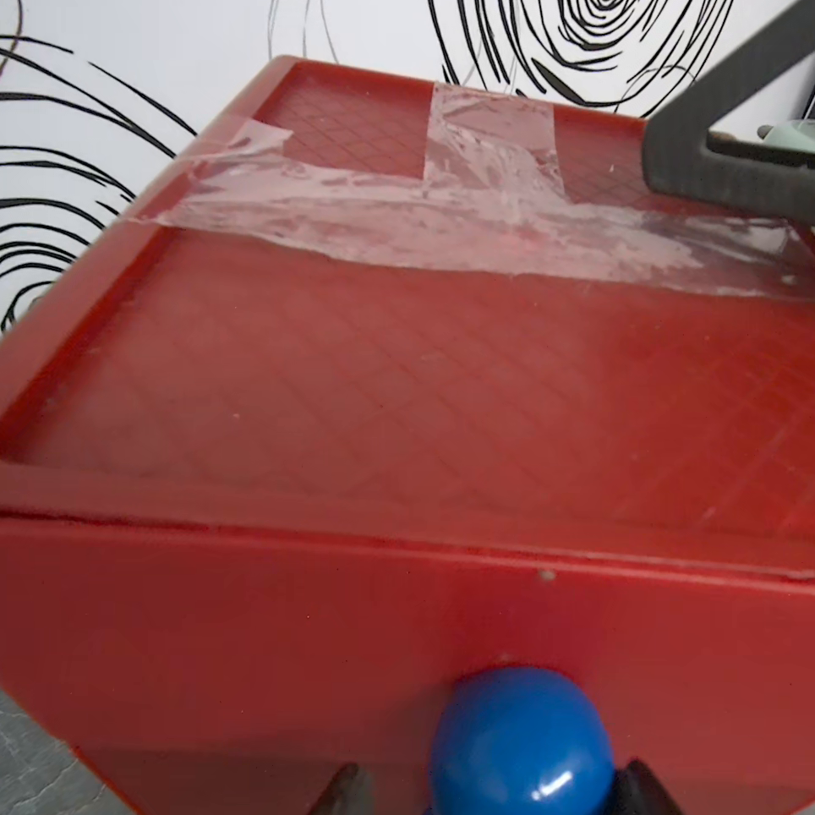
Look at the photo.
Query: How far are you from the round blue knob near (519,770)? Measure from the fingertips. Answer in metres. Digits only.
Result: 0.017
